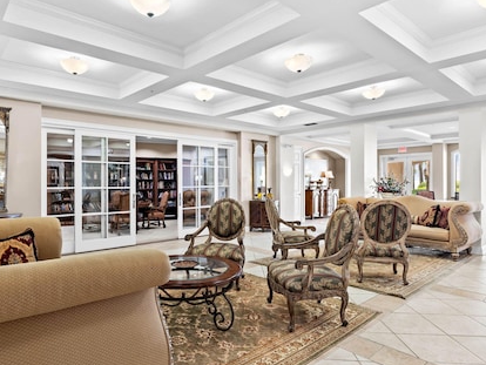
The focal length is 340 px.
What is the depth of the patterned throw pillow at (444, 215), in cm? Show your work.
Edge pixels: (444, 205), (442, 228)
Physical size ≈ 38.4 cm
Apparent size = √((444 − 442)² + (228 − 205)²) = 23 px
Depth = focal length × physical size ÷ apparent size = 340 × 38.4 ÷ 23 = 567.7 cm
